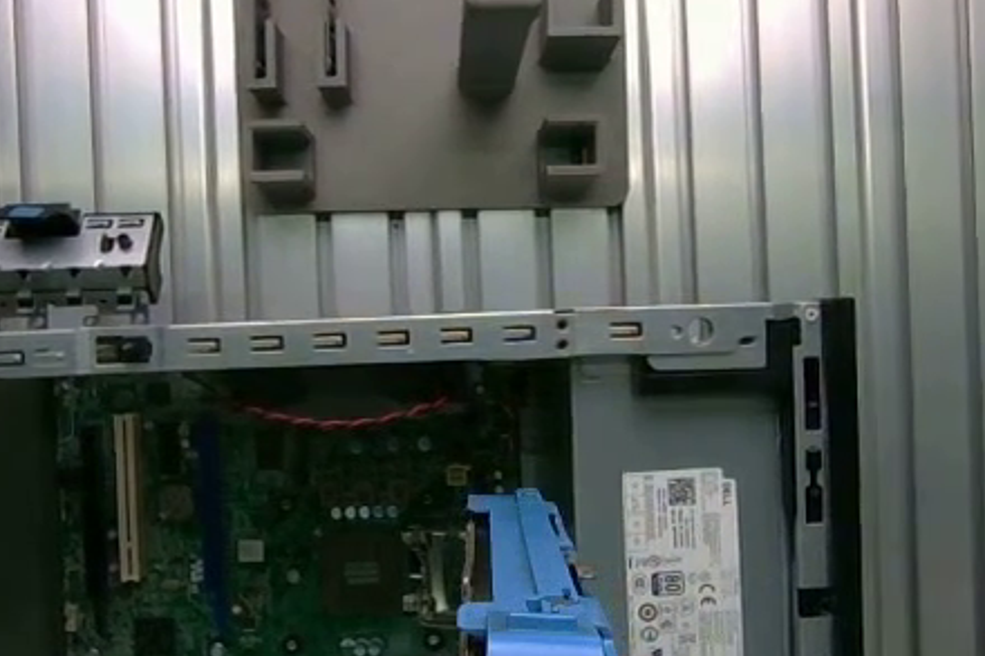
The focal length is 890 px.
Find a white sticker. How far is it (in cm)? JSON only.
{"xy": [681, 572], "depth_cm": 32.8}
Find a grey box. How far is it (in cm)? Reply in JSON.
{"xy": [699, 415], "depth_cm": 32.6}
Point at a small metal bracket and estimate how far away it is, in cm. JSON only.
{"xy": [41, 263], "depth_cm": 34.3}
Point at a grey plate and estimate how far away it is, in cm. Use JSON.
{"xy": [433, 101], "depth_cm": 47.1}
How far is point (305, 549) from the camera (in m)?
0.466
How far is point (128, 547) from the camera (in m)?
0.451
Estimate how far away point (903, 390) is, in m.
0.488
